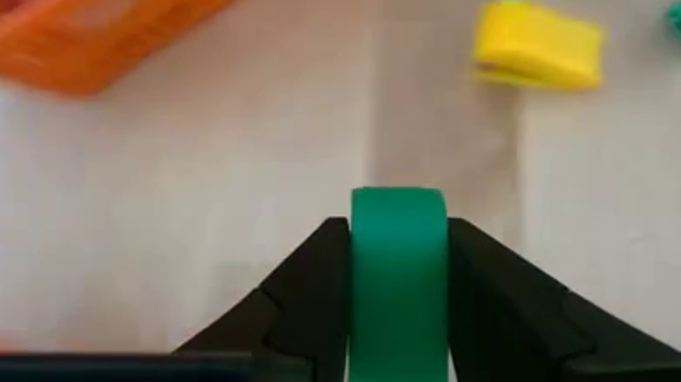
Which one's nearer, the orange basket seen at (x=61, y=44) or the small green tape roll seen at (x=398, y=215)? -> The small green tape roll, I think.
Estimate the actual length of the yellow block seen at (x=538, y=49). -> It's about 0.037m long.
The yellow block seen at (x=538, y=49) is how far from the camera? -> It's 0.163m away.
Measured side to side, is the yellow block seen at (x=538, y=49) larger than 0.01m? Reply YES or NO. -> YES.
Now find how far the orange basket seen at (x=61, y=44) is from the small green tape roll seen at (x=398, y=215). -> They're about 0.130m apart.
